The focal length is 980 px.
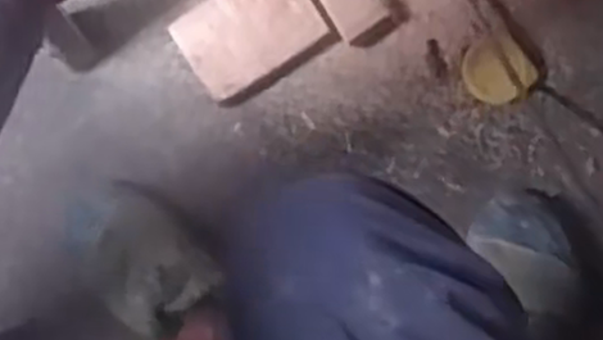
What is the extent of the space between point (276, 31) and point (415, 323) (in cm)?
49.2

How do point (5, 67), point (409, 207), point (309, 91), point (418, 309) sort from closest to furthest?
point (5, 67) < point (418, 309) < point (409, 207) < point (309, 91)

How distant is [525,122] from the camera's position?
0.842 meters

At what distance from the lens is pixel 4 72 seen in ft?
1.165

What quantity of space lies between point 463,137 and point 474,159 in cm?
2.1

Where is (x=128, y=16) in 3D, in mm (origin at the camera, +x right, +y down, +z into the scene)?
(-157, -140, 899)

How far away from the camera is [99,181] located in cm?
91.7

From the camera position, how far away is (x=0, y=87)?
1.162 ft

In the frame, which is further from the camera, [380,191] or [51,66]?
[51,66]

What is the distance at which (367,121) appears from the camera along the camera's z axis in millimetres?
863

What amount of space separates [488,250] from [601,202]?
0.113 meters

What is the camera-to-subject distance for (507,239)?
804 millimetres

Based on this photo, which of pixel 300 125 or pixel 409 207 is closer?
pixel 409 207

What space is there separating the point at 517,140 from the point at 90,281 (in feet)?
1.334

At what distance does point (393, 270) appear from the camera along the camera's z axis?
0.406m

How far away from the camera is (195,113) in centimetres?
90.0

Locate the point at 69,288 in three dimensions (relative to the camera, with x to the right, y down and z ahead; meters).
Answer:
(-0.216, 0.110, 0.921)

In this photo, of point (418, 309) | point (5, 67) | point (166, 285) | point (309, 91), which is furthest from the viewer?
point (309, 91)

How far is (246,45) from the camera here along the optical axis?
0.858 metres

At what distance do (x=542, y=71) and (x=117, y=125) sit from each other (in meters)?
0.387

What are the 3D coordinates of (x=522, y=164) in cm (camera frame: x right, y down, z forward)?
(19.2, -0.5, 84.3)

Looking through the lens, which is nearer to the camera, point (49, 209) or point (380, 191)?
point (380, 191)

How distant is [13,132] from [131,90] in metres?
0.113
